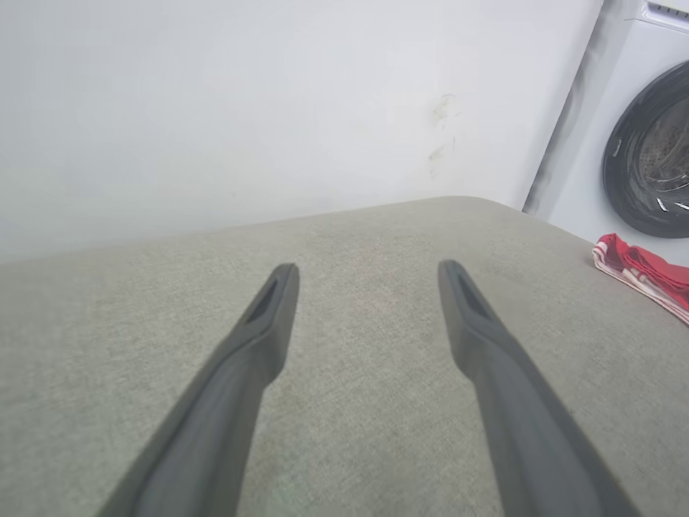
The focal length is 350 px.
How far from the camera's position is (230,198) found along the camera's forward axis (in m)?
0.540

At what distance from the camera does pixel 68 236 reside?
451 mm

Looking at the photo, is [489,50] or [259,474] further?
[489,50]

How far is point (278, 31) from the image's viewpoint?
0.466m

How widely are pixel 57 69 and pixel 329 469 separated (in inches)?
18.09

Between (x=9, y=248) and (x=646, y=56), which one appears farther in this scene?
(x=646, y=56)

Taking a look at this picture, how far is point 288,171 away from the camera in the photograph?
22.49 inches

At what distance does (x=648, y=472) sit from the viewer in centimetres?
17.8

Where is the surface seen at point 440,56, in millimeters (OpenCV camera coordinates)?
(178, -378, 623)

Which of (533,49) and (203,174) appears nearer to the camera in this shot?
(203,174)

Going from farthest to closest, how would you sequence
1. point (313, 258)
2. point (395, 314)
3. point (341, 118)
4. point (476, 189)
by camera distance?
point (476, 189) → point (341, 118) → point (313, 258) → point (395, 314)

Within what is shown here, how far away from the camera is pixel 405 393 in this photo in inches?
7.96

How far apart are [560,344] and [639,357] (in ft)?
0.238

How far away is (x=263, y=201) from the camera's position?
572 millimetres

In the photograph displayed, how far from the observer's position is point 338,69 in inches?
21.10

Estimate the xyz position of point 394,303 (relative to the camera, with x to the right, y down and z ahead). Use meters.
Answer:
(0.039, 0.034, 0.275)

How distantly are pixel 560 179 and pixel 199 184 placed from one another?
912 millimetres

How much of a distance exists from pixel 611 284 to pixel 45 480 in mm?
469

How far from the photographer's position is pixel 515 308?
288 mm

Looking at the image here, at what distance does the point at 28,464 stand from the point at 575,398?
0.284m

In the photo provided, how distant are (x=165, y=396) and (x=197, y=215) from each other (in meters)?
0.382

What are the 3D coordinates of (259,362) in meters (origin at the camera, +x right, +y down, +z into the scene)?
(-0.019, 0.023, 0.083)

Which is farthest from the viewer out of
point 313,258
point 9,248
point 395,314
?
point 9,248
